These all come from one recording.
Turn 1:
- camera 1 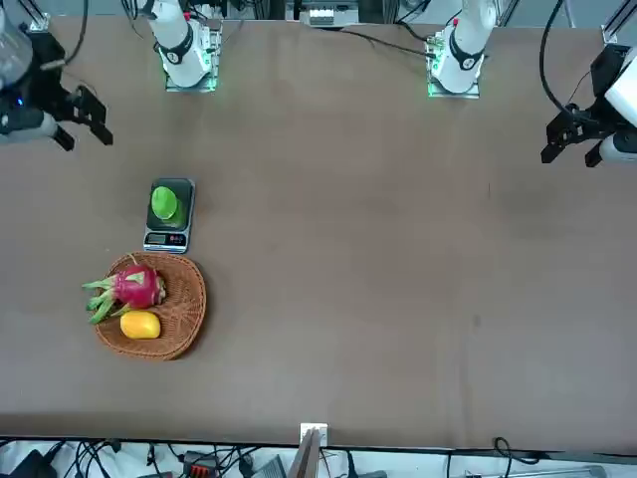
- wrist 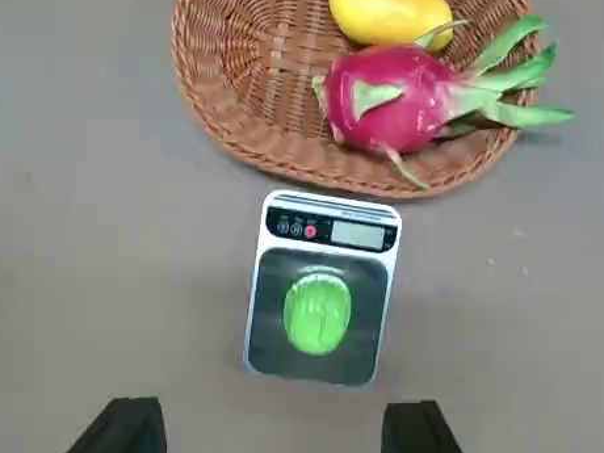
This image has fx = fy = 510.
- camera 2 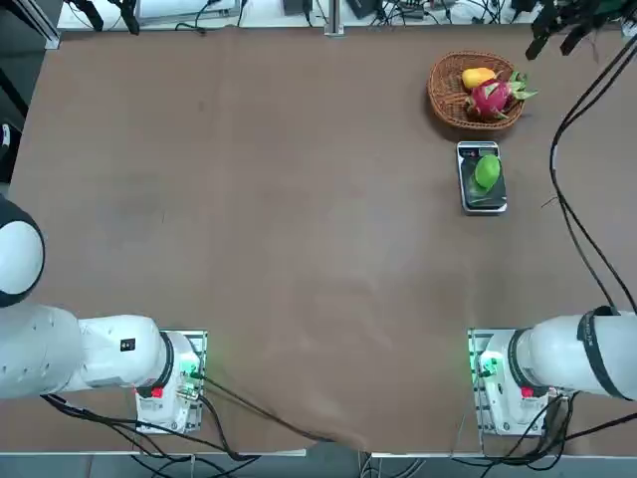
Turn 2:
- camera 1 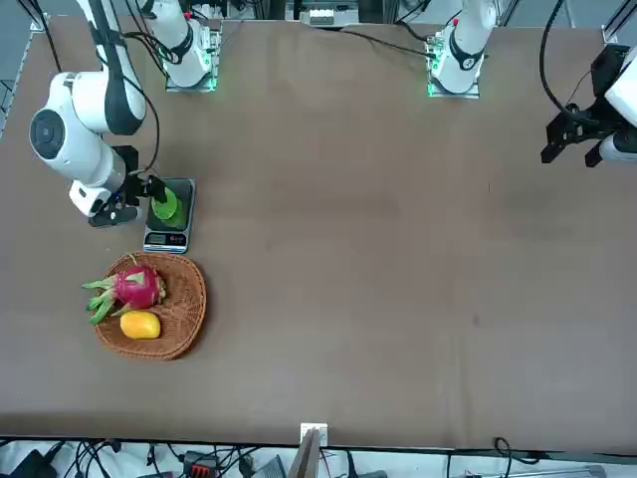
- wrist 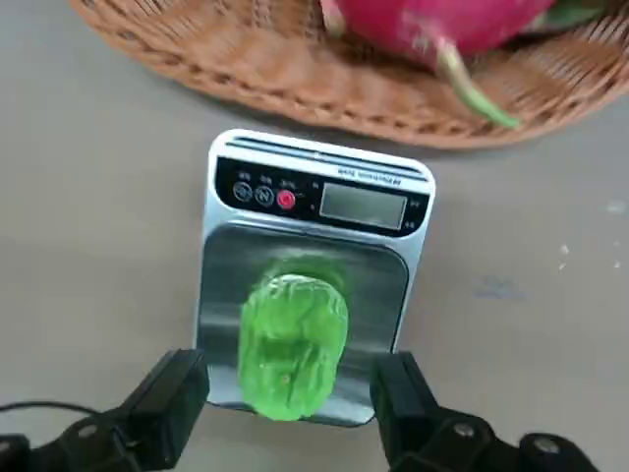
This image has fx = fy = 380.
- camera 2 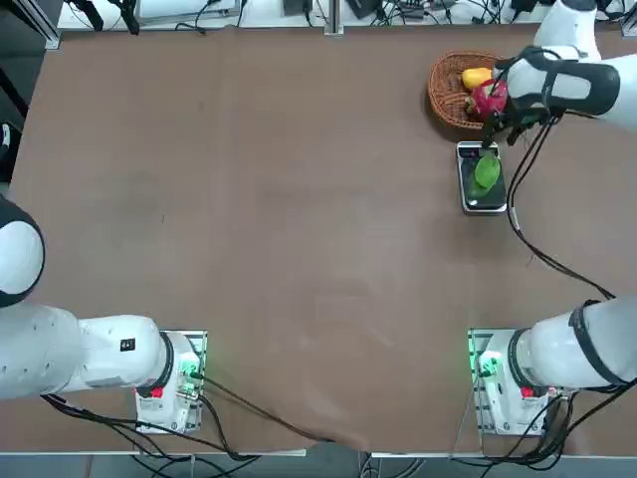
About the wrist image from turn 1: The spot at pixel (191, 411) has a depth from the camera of 23.0 inches.
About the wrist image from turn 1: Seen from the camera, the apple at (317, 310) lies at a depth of 18.3 inches.
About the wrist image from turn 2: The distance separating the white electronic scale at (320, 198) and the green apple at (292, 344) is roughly 3.9 inches.
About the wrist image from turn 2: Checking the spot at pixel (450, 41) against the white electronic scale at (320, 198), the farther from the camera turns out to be the white electronic scale at (320, 198).
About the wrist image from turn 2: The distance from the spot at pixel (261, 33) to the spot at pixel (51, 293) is 9.9 inches.
